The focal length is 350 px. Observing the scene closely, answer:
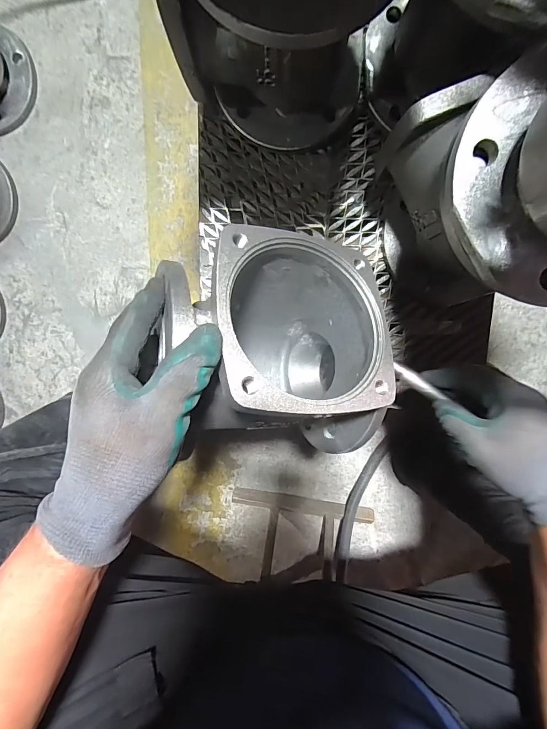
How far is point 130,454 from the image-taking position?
0.668 feet

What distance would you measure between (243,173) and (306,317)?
22.4 cm

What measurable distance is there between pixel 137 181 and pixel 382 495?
2.606ft

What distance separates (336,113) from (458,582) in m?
0.608

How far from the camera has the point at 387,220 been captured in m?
0.454

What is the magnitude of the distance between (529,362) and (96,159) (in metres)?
0.922

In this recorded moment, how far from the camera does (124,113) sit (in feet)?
2.115

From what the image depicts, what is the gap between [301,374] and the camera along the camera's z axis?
0.428 m

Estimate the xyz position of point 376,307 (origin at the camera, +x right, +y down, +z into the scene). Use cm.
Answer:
(9.2, -5.0, 31.2)

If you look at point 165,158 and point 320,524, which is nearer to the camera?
point 165,158

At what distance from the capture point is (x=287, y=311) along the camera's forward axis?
39.0 centimetres

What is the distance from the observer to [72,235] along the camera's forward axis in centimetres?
68.8

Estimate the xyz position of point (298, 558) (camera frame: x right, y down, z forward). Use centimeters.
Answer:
(5.5, 42.7, 77.0)

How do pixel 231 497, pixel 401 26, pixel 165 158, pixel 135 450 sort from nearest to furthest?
pixel 135 450 → pixel 401 26 → pixel 165 158 → pixel 231 497

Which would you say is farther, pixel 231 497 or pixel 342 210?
pixel 231 497

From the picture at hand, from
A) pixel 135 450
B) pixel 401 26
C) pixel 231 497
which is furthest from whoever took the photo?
pixel 231 497

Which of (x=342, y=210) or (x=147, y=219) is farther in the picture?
(x=147, y=219)

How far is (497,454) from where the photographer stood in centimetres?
31.1

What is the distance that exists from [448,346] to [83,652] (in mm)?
528

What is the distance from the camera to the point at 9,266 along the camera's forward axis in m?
0.715

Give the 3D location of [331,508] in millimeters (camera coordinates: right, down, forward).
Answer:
(123, 305, 742)

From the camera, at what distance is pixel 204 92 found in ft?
1.379

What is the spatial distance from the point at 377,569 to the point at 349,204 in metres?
0.769
